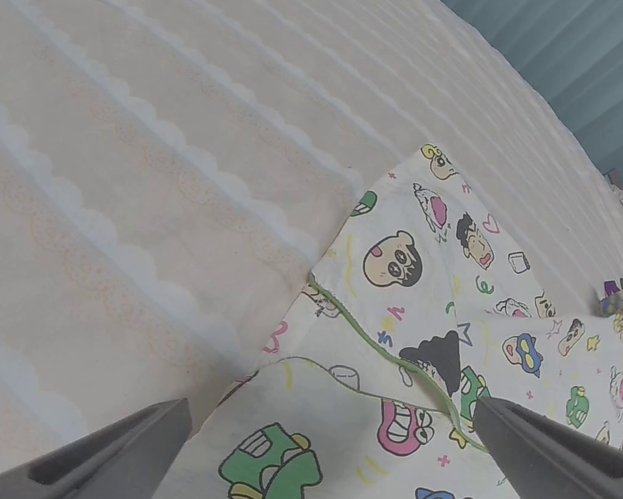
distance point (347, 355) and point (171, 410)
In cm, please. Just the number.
11.2
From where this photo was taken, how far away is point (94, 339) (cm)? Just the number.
12.6
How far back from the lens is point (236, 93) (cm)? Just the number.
23.1
